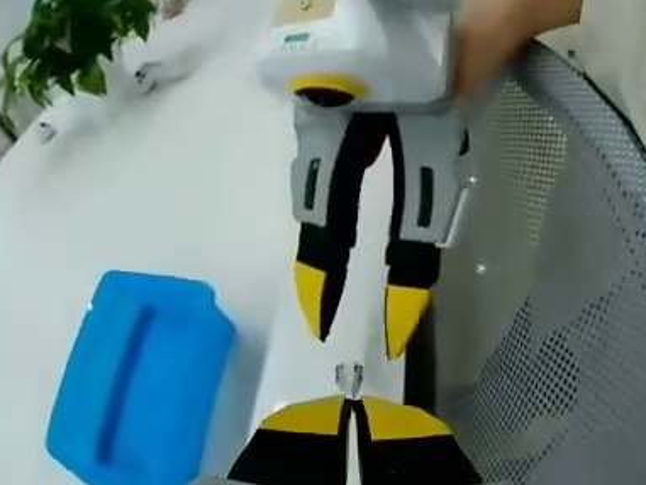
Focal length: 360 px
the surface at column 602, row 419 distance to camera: 11.5 cm
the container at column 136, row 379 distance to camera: 25.7 cm
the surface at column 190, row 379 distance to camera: 21.0 cm
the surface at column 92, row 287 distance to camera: 33.6 cm
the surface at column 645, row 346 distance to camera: 10.1 cm
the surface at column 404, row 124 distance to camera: 15.0 cm
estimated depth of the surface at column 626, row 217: 11.6 cm
